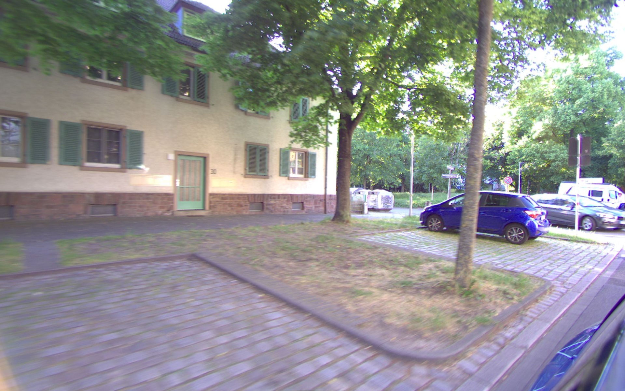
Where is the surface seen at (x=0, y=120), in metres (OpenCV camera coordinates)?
(-9.06, -2.03, 9.51)

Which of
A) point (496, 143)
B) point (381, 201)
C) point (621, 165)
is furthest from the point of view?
point (496, 143)

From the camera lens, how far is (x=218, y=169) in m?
13.9

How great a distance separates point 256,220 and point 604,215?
48.8ft

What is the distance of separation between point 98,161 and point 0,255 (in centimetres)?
654

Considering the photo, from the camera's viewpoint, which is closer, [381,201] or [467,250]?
[467,250]

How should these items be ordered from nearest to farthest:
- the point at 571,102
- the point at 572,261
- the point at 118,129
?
the point at 572,261
the point at 118,129
the point at 571,102

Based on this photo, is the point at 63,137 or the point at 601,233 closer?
the point at 63,137

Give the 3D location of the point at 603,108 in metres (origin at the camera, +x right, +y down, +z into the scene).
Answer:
(30.56, -8.26, 33.45)

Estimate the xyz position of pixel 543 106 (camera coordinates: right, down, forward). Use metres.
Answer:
(26.20, -9.18, 36.06)

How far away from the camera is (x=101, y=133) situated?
1115cm

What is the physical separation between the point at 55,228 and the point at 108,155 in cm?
389

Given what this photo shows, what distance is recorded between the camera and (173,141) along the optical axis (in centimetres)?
1263

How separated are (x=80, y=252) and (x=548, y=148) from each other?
4042cm

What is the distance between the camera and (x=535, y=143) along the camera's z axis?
34248mm

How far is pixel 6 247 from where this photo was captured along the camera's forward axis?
5.93 meters

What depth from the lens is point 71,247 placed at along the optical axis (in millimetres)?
6302

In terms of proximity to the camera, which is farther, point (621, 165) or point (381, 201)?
point (621, 165)

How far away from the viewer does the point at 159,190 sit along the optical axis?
12322mm

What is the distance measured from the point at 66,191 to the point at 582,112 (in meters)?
42.0

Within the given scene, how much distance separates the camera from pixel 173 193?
41.4 feet

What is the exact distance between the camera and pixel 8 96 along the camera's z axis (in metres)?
9.49

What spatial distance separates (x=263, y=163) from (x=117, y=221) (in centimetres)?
680
